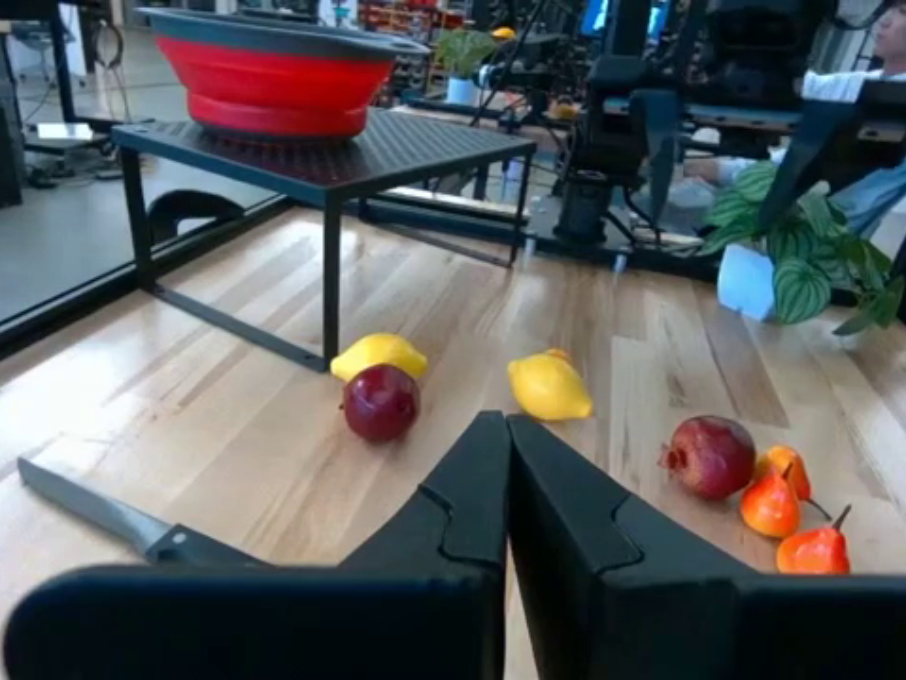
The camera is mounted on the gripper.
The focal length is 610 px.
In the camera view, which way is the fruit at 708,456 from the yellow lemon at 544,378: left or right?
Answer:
right
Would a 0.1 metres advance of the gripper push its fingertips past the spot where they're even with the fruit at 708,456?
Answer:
no
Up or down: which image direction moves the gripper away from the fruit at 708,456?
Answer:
up
